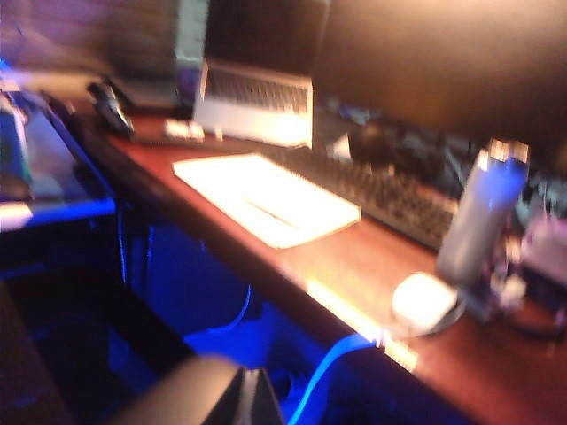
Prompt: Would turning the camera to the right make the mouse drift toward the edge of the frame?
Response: Yes.

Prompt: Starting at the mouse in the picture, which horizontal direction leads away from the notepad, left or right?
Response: Left.

